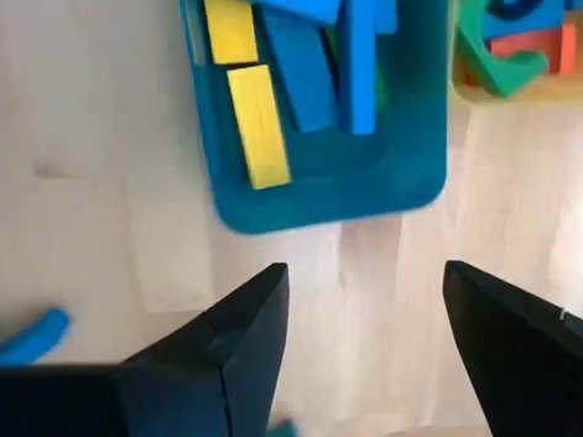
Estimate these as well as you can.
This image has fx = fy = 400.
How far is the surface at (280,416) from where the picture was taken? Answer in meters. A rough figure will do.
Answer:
approx. 0.33m
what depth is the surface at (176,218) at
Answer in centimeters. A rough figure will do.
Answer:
approx. 27cm
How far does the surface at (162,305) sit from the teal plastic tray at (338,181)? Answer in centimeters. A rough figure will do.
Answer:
approx. 15cm
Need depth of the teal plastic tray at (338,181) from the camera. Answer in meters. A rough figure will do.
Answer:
approx. 0.26m
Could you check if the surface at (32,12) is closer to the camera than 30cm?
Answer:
yes
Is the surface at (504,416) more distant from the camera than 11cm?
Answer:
no
